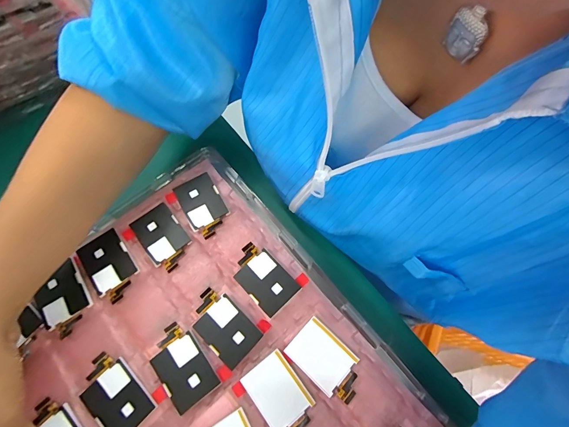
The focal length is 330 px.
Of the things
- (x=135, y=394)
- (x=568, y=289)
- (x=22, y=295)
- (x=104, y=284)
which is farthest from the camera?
(x=104, y=284)

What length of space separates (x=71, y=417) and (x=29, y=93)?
333 mm

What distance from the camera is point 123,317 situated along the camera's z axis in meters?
0.27

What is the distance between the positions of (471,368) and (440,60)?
2.463 ft

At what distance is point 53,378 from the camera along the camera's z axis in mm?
258

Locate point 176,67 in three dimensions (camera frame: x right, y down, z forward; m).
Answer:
(-0.080, -0.109, 0.248)

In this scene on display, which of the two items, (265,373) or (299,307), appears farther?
(299,307)

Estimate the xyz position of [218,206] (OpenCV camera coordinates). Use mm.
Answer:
(-58, -7, 297)

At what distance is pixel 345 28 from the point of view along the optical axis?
0.14 meters

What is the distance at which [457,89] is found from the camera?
0.19 metres

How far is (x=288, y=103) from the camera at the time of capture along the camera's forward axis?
22.7 centimetres

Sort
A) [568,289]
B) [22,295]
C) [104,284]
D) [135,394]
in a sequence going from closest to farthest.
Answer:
1. [568,289]
2. [22,295]
3. [135,394]
4. [104,284]

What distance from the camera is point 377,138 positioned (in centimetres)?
21.9

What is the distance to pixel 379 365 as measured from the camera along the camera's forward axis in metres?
0.25

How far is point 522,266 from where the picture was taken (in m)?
0.17

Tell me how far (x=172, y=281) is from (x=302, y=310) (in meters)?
0.11

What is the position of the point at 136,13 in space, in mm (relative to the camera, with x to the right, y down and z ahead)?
(-99, -135, 225)

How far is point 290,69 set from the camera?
216 mm

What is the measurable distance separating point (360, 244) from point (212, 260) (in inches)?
4.87

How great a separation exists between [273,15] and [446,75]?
4.29 inches

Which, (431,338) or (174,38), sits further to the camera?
(431,338)

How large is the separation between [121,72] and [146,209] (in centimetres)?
11.8

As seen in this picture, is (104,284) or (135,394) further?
(104,284)
